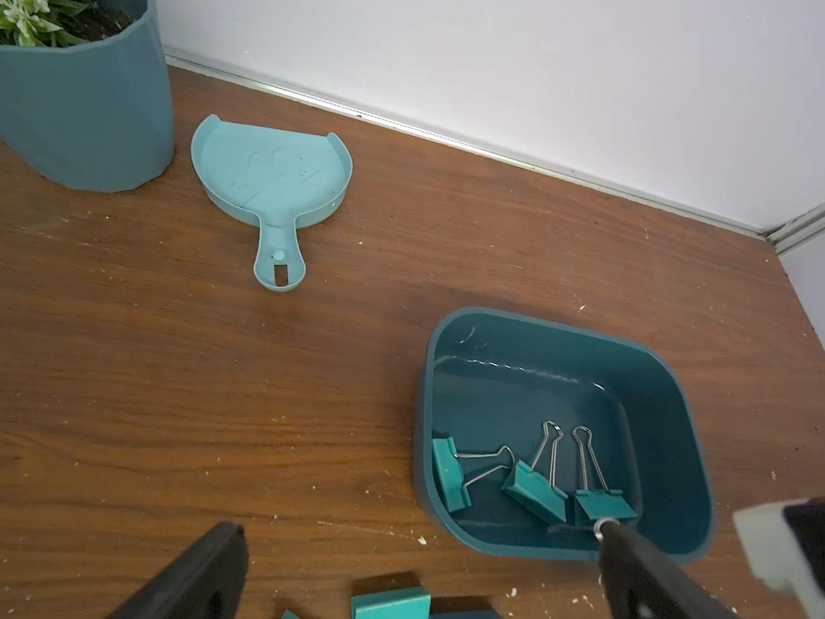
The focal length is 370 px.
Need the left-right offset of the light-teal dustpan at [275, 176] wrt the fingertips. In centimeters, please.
14.0 to the left
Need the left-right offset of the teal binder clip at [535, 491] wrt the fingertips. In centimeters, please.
9.8 to the right
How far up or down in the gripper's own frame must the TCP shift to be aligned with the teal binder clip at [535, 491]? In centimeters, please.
17.2 down
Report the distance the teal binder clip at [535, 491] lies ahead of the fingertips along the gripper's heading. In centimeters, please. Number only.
15.0
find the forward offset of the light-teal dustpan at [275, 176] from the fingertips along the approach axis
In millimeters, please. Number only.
323
